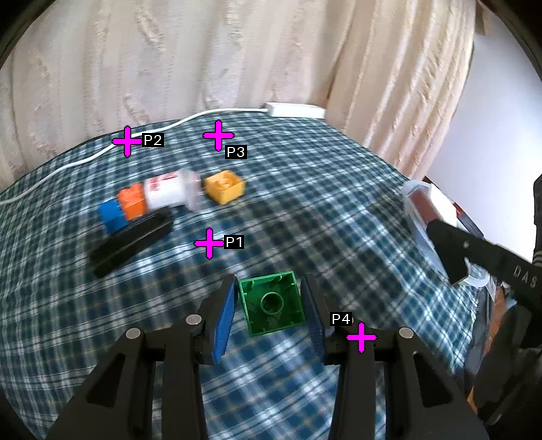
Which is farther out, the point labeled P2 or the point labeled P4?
Probably the point labeled P2.
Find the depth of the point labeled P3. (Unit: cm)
Looks like 34.6 cm.
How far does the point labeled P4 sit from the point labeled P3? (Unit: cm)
Just about 37.1 cm.
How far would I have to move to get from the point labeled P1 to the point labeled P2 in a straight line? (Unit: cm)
Roughly 29.7 cm in a straight line.
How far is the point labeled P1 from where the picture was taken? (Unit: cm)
18.9 cm, roughly.
